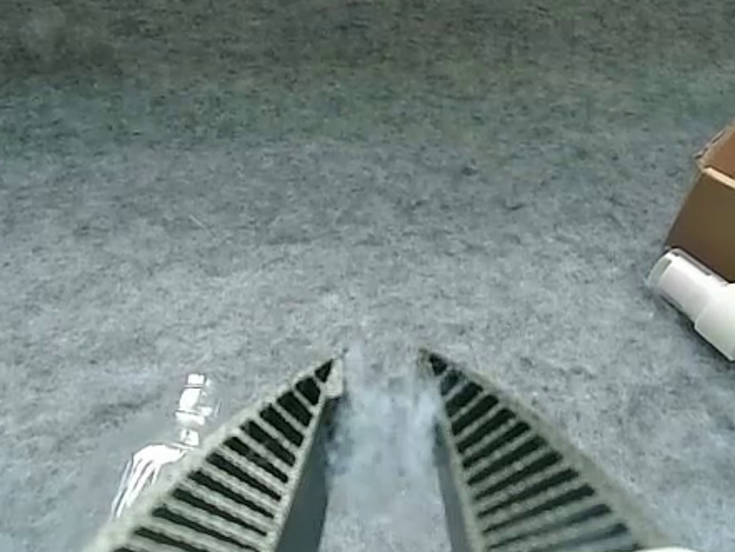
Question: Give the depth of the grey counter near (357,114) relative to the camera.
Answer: 37.4 centimetres

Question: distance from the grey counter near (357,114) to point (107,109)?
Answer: 11.7 centimetres

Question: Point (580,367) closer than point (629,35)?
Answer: Yep

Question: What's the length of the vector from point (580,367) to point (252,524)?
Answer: 19.8 centimetres

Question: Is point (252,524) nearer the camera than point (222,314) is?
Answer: Yep

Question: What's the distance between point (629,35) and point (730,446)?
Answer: 30.7 centimetres

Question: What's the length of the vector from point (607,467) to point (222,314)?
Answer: 14.0 centimetres

